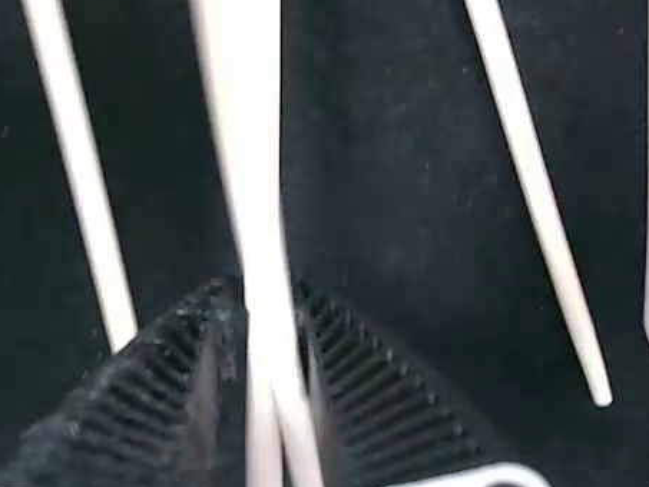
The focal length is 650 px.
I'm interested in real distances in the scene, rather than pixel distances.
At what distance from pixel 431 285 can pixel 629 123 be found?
60mm

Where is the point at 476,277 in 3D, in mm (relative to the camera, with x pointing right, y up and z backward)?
(37, -8, -163)

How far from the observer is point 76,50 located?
13.7cm

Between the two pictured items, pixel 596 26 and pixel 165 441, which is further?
pixel 596 26

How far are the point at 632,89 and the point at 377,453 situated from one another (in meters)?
0.11

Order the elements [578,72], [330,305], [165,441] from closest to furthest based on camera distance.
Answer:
[165,441] → [330,305] → [578,72]

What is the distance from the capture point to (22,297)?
150 mm

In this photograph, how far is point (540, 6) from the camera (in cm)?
14.4

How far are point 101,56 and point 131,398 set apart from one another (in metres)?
0.08

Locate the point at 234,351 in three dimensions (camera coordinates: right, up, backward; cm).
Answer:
(-1.7, -2.0, -12.1)

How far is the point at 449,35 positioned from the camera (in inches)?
5.64

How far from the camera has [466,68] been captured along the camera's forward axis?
146 millimetres

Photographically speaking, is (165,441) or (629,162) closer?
(165,441)

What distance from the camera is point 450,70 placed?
146mm

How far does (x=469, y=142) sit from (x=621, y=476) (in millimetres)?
106

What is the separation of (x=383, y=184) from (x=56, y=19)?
0.262 feet

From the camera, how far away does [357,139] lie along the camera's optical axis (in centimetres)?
14.8

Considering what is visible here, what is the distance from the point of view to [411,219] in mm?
156

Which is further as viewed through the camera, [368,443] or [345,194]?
[345,194]

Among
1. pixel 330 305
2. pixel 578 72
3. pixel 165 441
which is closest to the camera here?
pixel 165 441

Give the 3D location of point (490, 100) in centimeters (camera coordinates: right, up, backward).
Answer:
(3.8, 3.3, -14.9)

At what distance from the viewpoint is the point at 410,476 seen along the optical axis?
0.292ft

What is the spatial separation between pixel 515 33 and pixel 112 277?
10.7 centimetres
